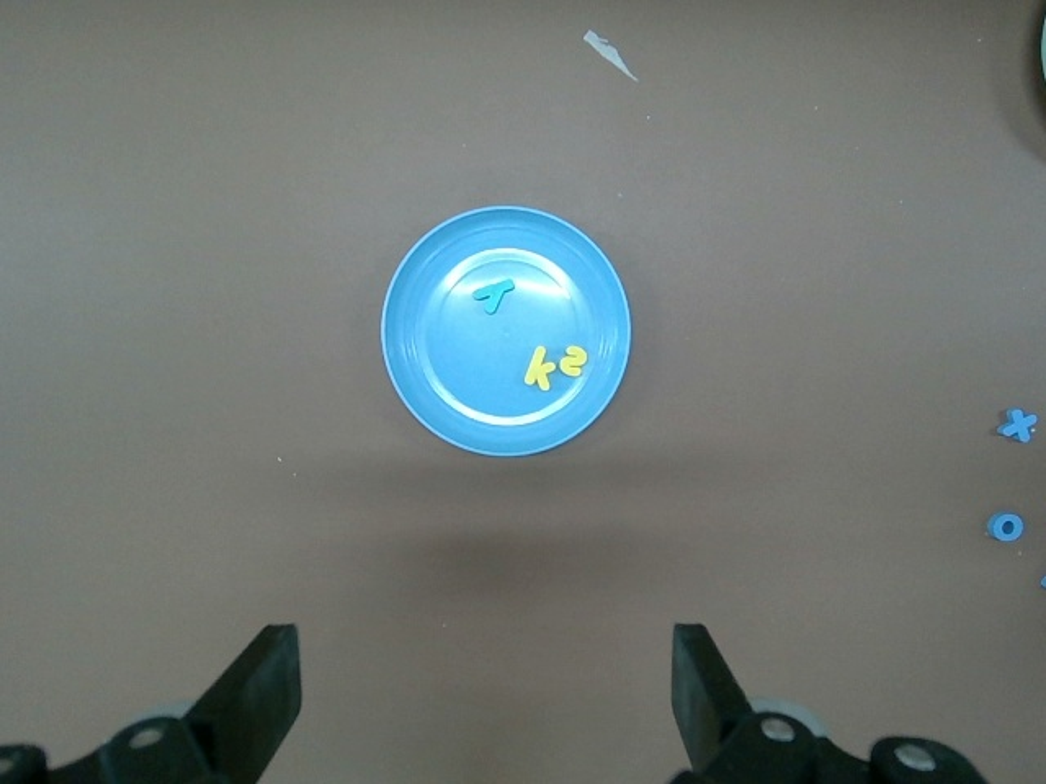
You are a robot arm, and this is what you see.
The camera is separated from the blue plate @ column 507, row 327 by 0.521 m.
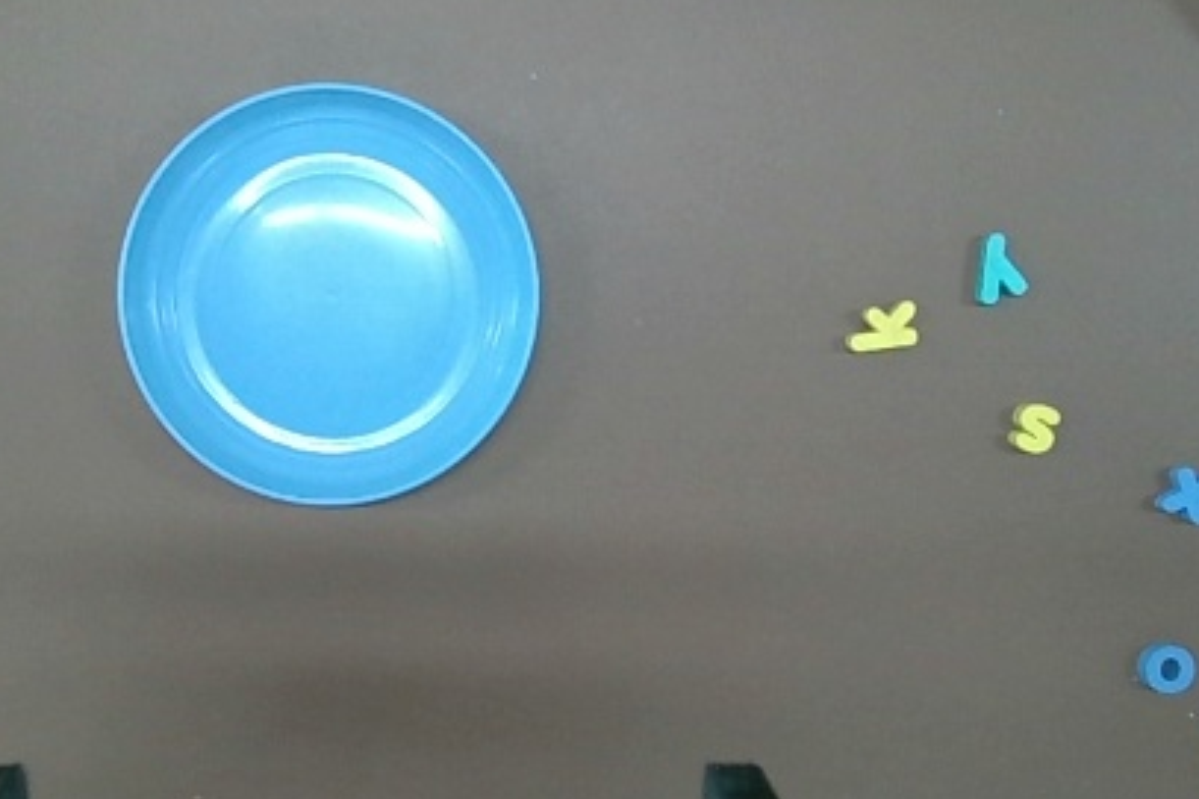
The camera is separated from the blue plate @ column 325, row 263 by 0.554 m.
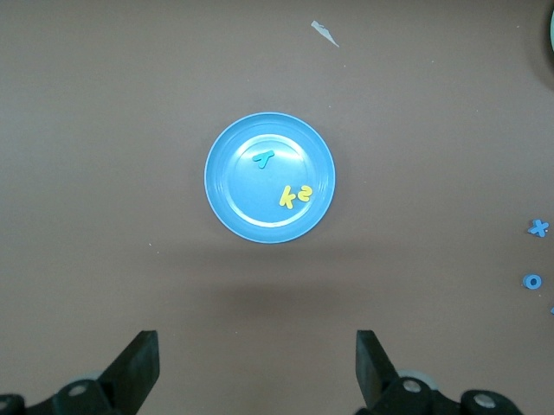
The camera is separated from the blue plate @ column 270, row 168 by 0.524 m.
